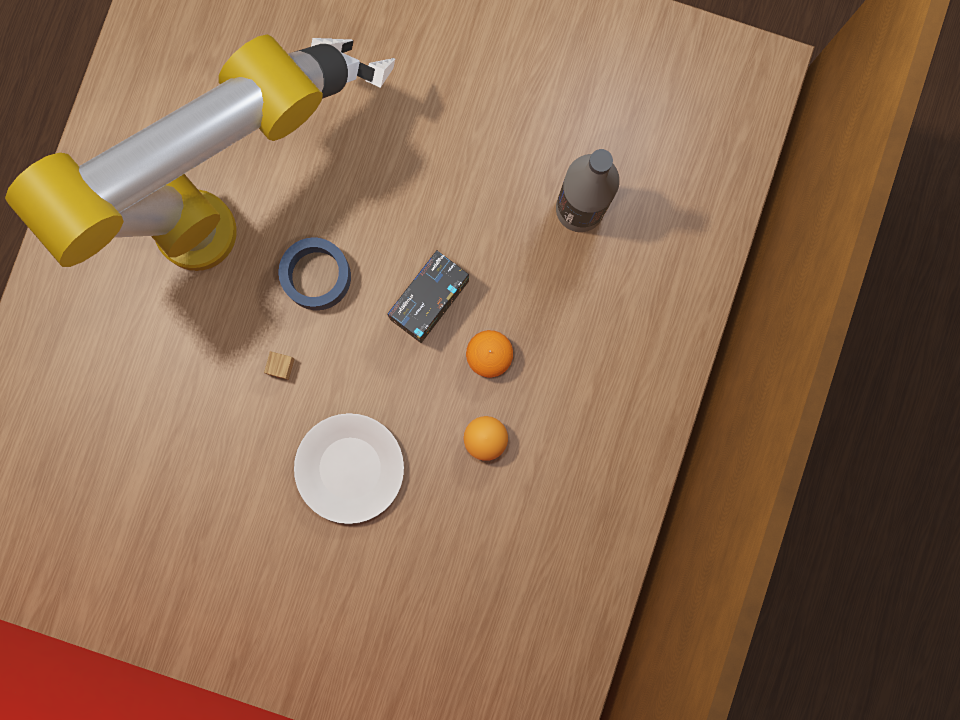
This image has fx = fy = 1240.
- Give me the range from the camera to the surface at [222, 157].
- 6.3ft
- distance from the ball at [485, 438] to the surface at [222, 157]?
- 2.0ft
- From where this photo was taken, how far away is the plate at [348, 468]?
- 6.2ft
